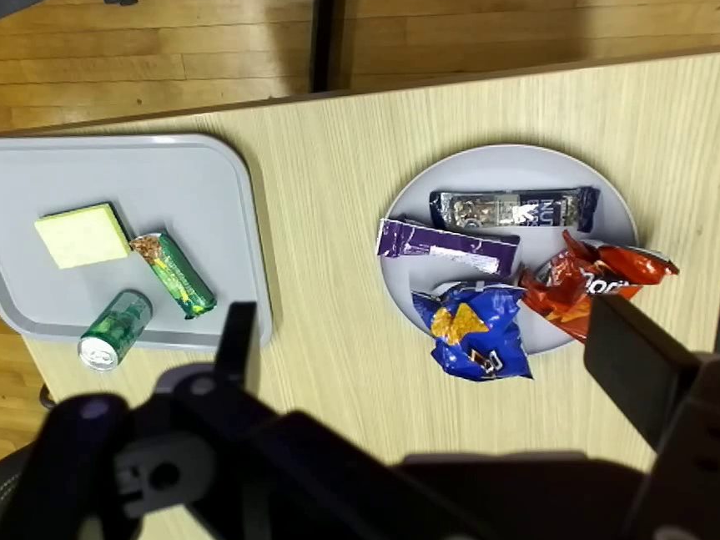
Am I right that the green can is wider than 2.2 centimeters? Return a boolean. True
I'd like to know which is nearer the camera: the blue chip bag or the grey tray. The blue chip bag
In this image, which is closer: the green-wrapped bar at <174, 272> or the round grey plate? The round grey plate
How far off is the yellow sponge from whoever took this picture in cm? About 76 centimeters
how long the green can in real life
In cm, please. About 11 centimeters
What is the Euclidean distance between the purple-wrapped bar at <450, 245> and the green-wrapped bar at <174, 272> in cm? About 33 centimeters
